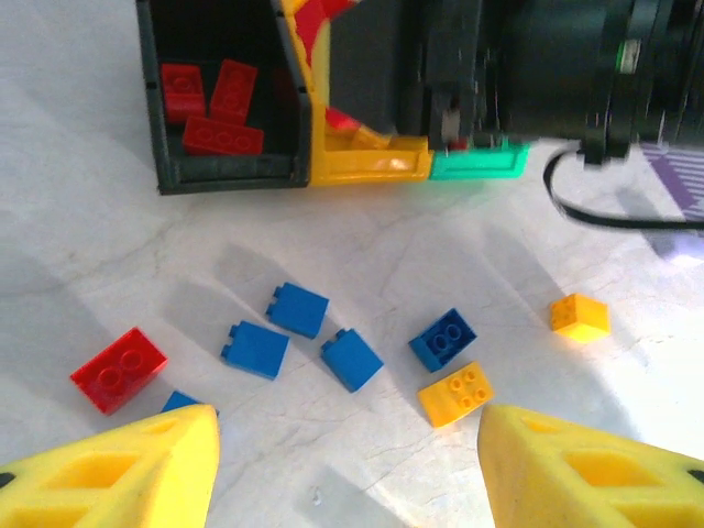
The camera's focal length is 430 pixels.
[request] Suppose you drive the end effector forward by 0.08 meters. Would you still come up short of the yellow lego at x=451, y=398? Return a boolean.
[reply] True
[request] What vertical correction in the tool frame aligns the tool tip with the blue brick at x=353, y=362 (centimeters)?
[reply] The up/down move of the end effector in its own frame that lines it up with the blue brick at x=353, y=362 is 13.9 centimeters down.
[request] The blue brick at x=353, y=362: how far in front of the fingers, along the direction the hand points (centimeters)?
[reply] 19.6 centimeters from the fingertips.
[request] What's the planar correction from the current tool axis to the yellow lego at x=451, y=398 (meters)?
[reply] Move the gripper 0.083 meters right and 0.170 meters down.
